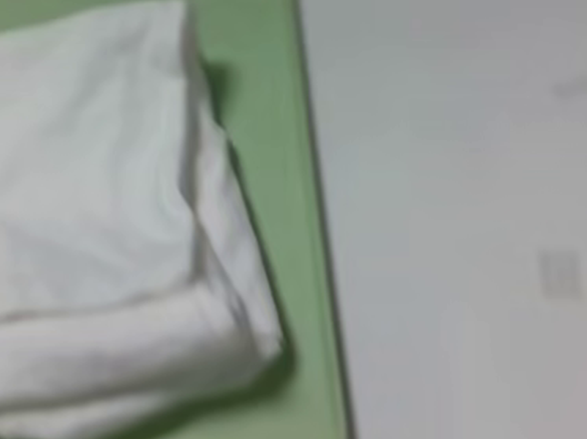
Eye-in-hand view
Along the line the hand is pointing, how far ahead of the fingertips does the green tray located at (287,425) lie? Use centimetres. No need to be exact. 23cm.
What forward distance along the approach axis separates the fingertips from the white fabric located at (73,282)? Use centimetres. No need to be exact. 27cm.
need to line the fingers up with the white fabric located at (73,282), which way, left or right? Left.
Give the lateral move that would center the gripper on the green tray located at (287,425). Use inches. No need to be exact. Right 1in.
